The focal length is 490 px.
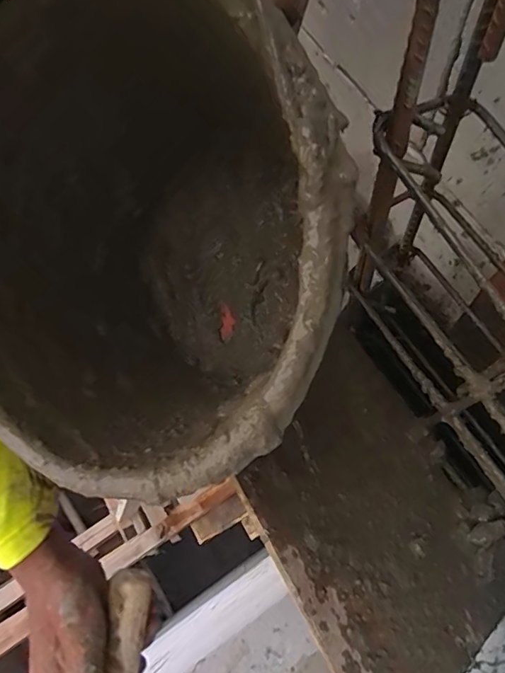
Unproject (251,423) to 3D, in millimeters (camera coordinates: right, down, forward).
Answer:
(0, 36, 193)

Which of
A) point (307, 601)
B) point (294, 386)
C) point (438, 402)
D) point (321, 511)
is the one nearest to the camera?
point (294, 386)

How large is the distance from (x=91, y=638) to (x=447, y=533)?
0.344 m

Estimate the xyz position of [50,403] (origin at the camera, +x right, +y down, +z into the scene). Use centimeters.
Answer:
(-11.4, 4.0, 28.8)

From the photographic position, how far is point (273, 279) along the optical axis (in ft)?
1.158

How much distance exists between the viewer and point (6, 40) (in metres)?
0.268

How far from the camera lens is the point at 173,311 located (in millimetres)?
397

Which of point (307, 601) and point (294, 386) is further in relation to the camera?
point (307, 601)

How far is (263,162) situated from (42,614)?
1.171 ft

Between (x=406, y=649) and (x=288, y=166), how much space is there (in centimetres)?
38.0

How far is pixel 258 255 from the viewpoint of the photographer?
14.45 inches

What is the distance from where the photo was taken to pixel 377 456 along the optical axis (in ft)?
1.596

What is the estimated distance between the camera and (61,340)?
1.052ft

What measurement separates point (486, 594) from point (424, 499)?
0.350 ft

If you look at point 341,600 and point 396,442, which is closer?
point 341,600

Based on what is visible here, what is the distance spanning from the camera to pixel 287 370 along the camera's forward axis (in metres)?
0.189

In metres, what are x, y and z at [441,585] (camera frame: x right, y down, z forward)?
(0.178, 0.234, 0.428)

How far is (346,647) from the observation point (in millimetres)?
342

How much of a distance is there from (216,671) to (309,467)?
27.8 cm

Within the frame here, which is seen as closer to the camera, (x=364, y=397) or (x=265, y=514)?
(x=265, y=514)

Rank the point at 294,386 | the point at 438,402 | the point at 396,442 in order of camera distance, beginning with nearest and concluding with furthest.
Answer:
the point at 294,386 < the point at 438,402 < the point at 396,442

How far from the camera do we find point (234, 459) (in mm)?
198

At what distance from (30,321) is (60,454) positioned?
0.101m
